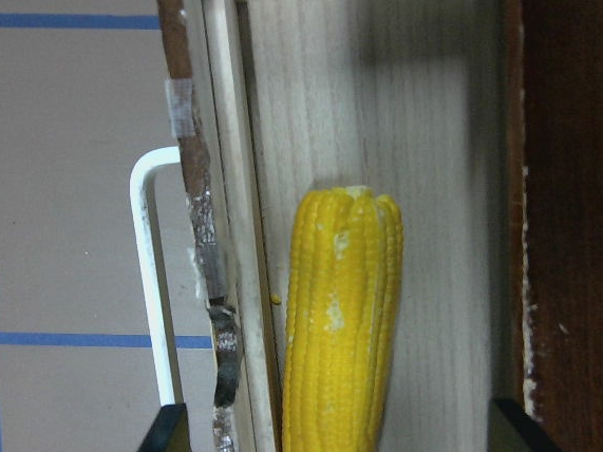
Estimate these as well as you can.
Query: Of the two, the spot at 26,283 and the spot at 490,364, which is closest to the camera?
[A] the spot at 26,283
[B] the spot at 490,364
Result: [B] the spot at 490,364
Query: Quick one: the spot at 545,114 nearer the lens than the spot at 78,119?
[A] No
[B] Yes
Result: [B] Yes
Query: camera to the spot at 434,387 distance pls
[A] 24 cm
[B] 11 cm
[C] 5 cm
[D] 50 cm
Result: [A] 24 cm
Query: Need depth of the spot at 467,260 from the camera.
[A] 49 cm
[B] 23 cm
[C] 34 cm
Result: [B] 23 cm
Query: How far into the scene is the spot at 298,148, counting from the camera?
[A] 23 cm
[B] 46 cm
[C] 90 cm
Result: [A] 23 cm
